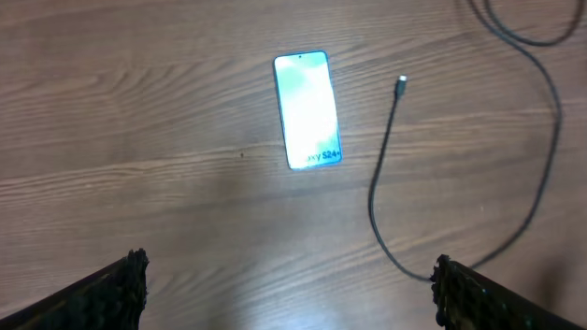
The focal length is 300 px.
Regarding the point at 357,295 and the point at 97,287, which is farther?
the point at 357,295

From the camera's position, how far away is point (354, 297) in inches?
17.30

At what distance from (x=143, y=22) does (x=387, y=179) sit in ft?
1.320

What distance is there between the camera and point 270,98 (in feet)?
1.391

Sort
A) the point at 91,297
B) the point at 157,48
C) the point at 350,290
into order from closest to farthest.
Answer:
the point at 91,297 → the point at 157,48 → the point at 350,290

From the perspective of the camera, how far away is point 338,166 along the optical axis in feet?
1.420

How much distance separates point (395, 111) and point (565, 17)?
0.299m

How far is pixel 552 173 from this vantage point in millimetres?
458

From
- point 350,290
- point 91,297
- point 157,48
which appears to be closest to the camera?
point 91,297

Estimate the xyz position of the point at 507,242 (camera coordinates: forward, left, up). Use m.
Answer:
(0.455, -0.323, -0.117)

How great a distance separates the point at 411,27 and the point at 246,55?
24.1 centimetres

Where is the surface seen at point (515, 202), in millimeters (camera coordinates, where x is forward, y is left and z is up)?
(454, -335, -57)

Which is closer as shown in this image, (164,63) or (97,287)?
(97,287)

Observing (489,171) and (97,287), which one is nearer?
(97,287)

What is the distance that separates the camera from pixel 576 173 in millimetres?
460

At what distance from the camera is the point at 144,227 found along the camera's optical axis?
41.4cm

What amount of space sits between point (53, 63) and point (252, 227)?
0.346 m

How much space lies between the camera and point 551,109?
1.493 ft

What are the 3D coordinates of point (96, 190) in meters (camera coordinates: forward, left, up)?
(0.408, 0.266, -0.034)

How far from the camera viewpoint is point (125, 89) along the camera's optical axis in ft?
1.340

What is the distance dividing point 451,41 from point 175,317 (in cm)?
55.9

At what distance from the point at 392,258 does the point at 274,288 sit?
0.176 m

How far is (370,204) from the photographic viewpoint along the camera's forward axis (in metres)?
0.438
